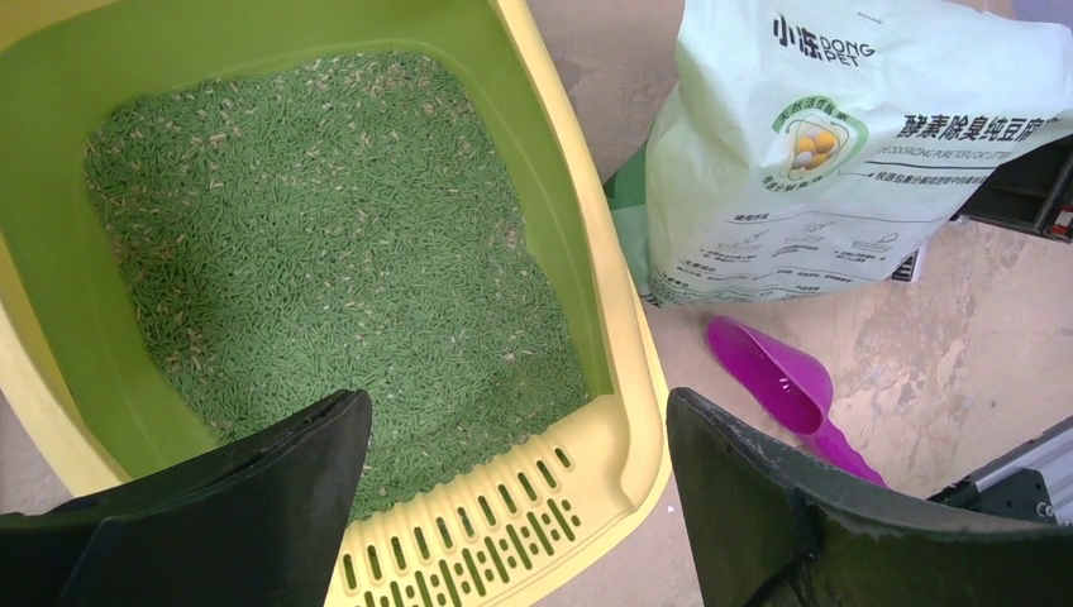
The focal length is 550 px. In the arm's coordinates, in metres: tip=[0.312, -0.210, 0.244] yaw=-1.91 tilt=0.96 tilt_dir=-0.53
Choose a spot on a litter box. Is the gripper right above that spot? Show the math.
Litter box: at (482, 544)
Spot straight below the gripper: (442, 380)
Error right in the picture ≈ 0.015 m
Error up in the picture ≈ -0.083 m
Picture right, in the arm's axes = (cos(yaw), sin(yaw)) = (cos(-1.91), sin(-1.91)) = (-0.333, -0.943)
Picture up, in the arm's axes = (-sin(yaw), cos(yaw)) = (0.943, -0.333)
Move = error right · picture right + error up · picture up = 0.015 · (-0.333, -0.943) + (-0.083) · (0.943, -0.333) = (-0.083, 0.013) m
New position = tip + move = (0.312, -0.210) + (-0.083, 0.013) = (0.229, -0.197) m
Length of the move = √((-0.083)² + 0.013²) = 0.084 m
Lined up (within 0.02 m)? 0.084 ≥ 0.02, so no
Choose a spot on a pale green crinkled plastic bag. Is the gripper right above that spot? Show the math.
Pale green crinkled plastic bag: at (850, 108)
Spot straight below the gripper: (442, 380)
Error right in the picture ≈ 0.146 m
Error up in the picture ≈ 0.116 m
Picture right, in the arm's axes = (cos(yaw), sin(yaw)) = (cos(-1.91), sin(-1.91)) = (-0.333, -0.943)
Picture up, in the arm's axes = (-sin(yaw), cos(yaw)) = (0.943, -0.333)
Move = error right · picture right + error up · picture up = 0.146 · (-0.333, -0.943) + 0.116 · (0.943, -0.333) = (0.061, -0.176) m
New position = tip + move = (0.312, -0.210) + (0.061, -0.176) = (0.373, -0.386) m
Length of the move = √(0.061² + (-0.176)²) = 0.186 m
Lined up (within 0.02 m)? 0.186 ≥ 0.02, so no
